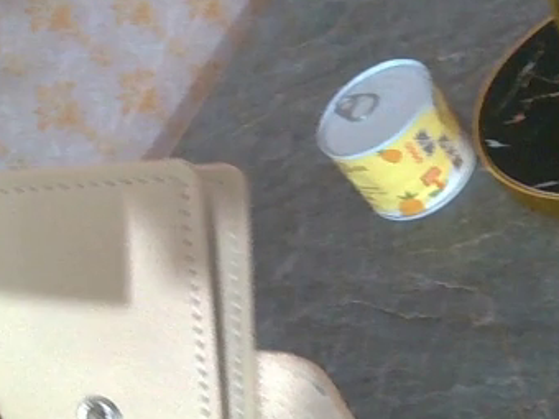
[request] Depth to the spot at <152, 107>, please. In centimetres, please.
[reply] 73.4
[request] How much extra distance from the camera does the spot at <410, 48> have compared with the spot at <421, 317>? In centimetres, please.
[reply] 16.0
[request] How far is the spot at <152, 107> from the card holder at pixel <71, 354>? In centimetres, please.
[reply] 62.8
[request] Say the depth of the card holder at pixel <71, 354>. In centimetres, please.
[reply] 13.1
